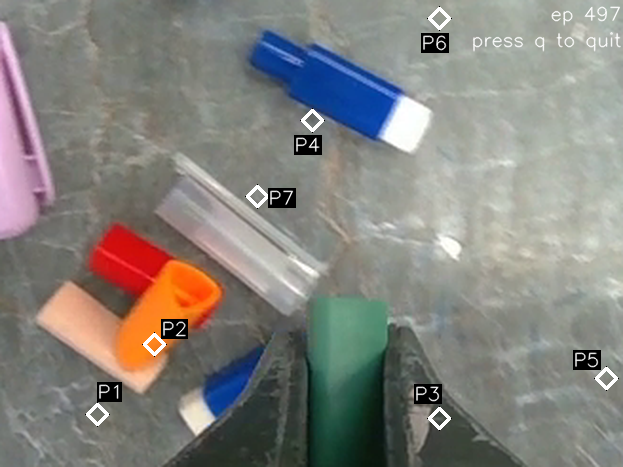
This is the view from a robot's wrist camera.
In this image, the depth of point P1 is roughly 21 centimetres.
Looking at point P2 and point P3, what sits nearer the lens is point P3.
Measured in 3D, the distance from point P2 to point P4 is 6 centimetres.
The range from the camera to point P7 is 20 centimetres.
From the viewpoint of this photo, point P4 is 19 centimetres away.
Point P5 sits 21 centimetres from the camera.
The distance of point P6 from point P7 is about 6 centimetres.
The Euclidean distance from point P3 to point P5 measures 12 centimetres.
